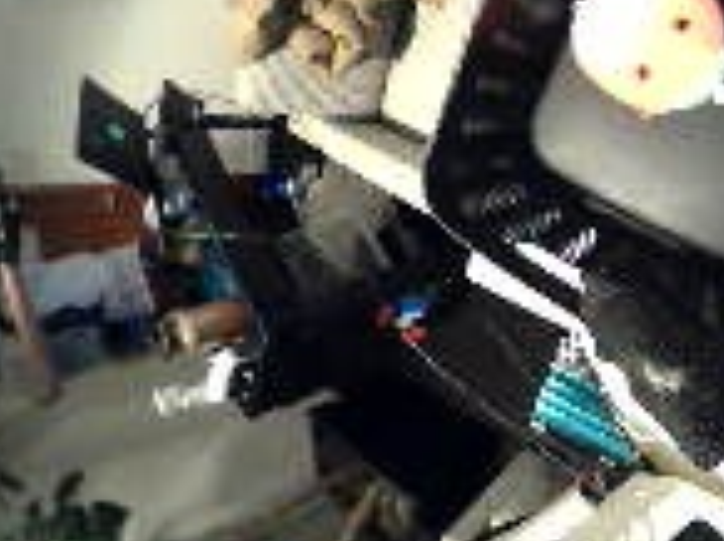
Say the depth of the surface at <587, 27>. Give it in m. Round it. around 0.19m
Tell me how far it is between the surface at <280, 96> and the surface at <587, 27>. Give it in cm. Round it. around 83cm
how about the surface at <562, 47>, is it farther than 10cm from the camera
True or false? true
